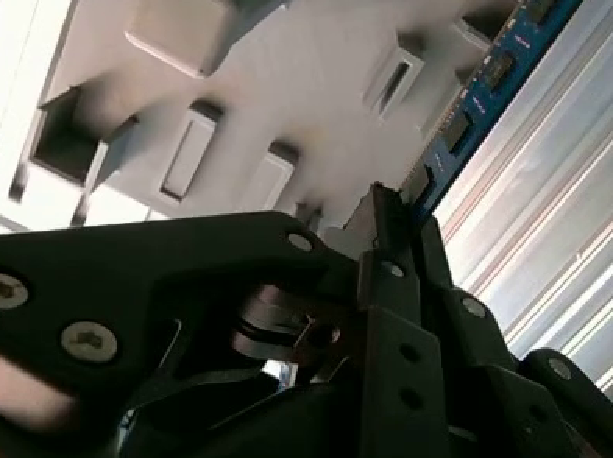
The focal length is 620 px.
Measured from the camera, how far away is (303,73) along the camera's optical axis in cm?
33.0

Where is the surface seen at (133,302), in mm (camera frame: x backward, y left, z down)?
(-86, 23, 10)

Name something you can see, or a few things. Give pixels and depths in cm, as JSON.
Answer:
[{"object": "blue stick", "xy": [510, 47], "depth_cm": 14.9}, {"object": "plate", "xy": [309, 0], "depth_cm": 31.4}]

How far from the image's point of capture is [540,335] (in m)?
0.39

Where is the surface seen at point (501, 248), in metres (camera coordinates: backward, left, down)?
(-0.367, -0.118, 0.012)

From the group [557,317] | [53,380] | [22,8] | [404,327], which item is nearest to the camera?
[53,380]

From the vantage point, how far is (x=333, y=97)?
0.33 m

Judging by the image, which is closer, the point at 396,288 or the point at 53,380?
the point at 53,380

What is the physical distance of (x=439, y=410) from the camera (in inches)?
3.36

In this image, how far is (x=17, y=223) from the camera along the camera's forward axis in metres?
0.40

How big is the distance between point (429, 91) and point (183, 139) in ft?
0.44

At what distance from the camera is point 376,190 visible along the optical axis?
6.45 inches

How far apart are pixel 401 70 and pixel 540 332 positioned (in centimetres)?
19.9

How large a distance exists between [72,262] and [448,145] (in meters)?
0.10

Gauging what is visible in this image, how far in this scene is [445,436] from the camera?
0.265 ft

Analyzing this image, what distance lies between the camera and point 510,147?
339 mm

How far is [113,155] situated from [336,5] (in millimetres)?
140

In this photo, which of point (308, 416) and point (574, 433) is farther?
point (574, 433)
